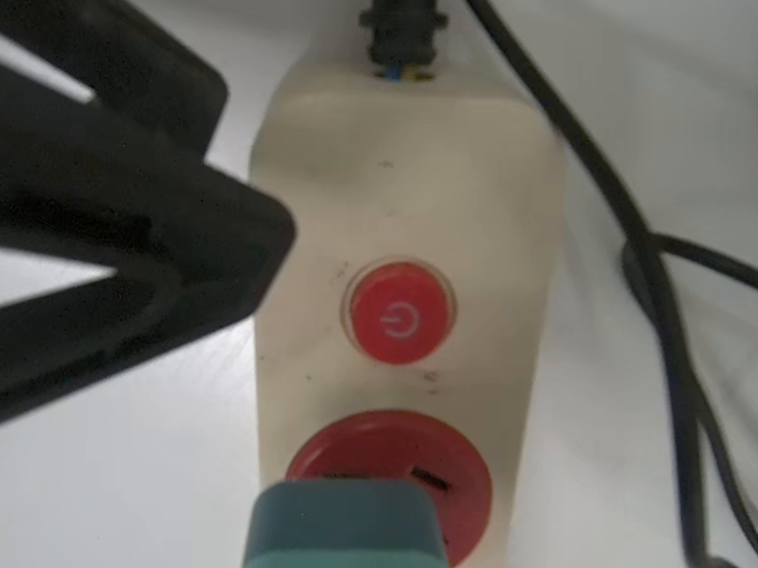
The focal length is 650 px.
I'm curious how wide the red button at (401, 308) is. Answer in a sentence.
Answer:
I'd say 1.5 centimetres.
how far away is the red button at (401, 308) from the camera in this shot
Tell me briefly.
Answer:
Close to 9.4 centimetres.
